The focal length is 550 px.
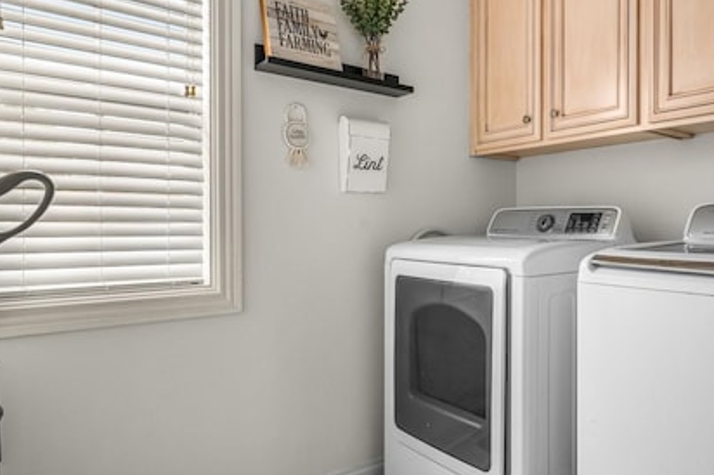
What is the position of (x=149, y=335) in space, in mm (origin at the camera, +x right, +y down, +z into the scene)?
(-655, 314, 1885)

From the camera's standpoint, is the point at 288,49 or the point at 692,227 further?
the point at 288,49

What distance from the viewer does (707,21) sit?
5.24 ft

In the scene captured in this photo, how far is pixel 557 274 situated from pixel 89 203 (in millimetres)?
1469

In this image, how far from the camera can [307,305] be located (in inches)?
85.8

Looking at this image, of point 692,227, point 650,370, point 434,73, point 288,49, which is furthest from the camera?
point 434,73

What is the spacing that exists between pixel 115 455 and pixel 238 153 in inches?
40.9

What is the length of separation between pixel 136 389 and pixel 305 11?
1441mm

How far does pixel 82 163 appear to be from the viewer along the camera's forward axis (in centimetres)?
178

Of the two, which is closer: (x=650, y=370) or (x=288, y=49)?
(x=650, y=370)

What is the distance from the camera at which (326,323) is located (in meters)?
2.22

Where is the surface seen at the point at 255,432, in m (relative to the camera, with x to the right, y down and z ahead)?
(-0.36, 0.71, 2.08)

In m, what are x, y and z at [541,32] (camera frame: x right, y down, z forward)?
(0.77, -0.86, 2.16)

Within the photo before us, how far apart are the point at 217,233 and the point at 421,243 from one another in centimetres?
73

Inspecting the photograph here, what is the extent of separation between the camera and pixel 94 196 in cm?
180

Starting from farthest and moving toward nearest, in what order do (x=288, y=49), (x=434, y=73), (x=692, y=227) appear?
(x=434, y=73) → (x=288, y=49) → (x=692, y=227)

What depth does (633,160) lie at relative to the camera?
7.14 feet

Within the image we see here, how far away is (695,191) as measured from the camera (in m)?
1.96

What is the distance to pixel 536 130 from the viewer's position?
2.19 m

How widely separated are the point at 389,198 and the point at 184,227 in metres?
0.83

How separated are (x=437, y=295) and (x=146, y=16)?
52.5 inches

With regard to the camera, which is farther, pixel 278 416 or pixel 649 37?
pixel 278 416

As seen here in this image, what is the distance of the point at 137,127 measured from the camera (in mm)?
1860
